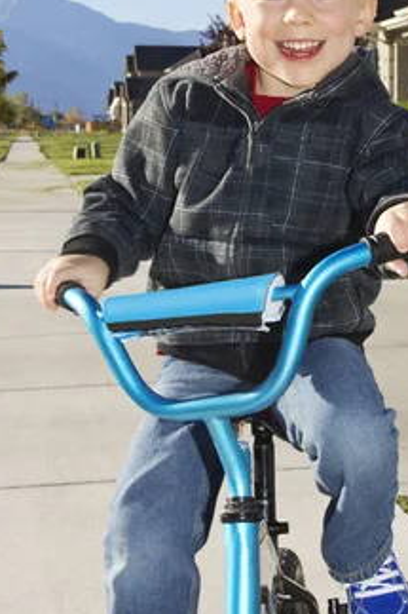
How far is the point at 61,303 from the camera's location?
2238mm

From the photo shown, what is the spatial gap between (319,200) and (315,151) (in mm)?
99

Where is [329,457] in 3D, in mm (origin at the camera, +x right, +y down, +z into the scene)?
(223, 266, 2298)

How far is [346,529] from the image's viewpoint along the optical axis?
2344mm

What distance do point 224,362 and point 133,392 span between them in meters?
0.56

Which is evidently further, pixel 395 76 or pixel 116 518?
pixel 395 76

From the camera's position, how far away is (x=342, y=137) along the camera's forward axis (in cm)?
255

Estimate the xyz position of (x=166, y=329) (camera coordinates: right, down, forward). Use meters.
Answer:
(-0.06, 0.03, 1.94)

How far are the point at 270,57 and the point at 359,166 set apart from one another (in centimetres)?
28

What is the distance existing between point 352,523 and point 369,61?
0.93 meters

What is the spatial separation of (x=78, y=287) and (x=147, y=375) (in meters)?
4.32

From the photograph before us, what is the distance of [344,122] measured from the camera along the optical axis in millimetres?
2557

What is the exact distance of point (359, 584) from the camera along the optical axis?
2.43 metres

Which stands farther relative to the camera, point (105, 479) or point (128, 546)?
point (105, 479)

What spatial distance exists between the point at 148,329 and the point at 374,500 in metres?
0.62

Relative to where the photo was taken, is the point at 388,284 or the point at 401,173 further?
the point at 388,284

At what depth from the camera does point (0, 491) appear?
4.64 m

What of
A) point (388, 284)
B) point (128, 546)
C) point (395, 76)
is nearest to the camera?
point (128, 546)

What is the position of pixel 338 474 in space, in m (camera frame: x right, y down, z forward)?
(0.24, 0.30, 2.31)

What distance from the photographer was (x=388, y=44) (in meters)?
28.6

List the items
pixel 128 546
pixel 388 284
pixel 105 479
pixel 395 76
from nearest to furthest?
pixel 128 546, pixel 105 479, pixel 388 284, pixel 395 76

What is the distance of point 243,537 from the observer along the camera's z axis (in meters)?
1.97

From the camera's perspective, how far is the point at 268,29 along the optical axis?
8.17ft
